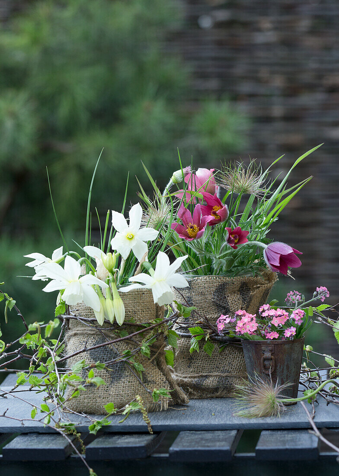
### Guess the length of the white narcissus flower at (161, 279).
77 mm

### how long is the thing, the burlap fabric wrapping at (212, 307)
151 mm

### The second burlap-wrapped vase at (120, 371): how wide?
119 mm

### How long is the rusty metal bucket, as best you can tell?
71 mm

### Determine the distance from the burlap fabric wrapping at (212, 307) to the rusty metal bucket at (275, 361).
104 mm

### Give me the depth of the second burlap-wrapped vase at (120, 371).
841 mm

### Can you tell how far the burlap fabric wrapping at (212, 307) is from the camera?
901 mm

